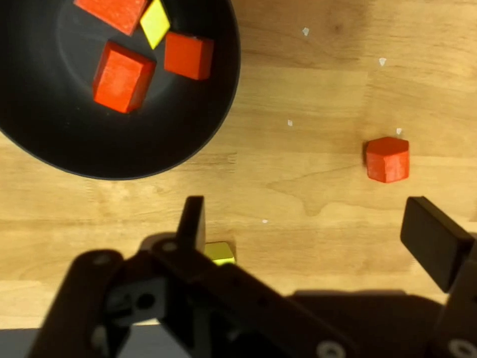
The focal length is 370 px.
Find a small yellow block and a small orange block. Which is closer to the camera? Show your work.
Small yellow block: at (153, 20), depth ≈ 25.1 cm
Small orange block: at (388, 148), depth ≈ 32.7 cm
Depths: 25.1 < 32.7
Answer: small yellow block
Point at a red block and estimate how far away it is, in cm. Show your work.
Position in the image: (190, 49)
Edges: (165, 52), (211, 60)
Size in the image = √((211 − 165)² + (60 − 52)²) = 47 px
Actual size ≈ 3.5 cm
Depth = focal length × actual size ÷ size in the image = 370 × 3.5 ÷ 47 = 27.6 cm
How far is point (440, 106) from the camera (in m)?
0.339
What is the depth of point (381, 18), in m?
0.297
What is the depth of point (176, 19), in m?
0.279
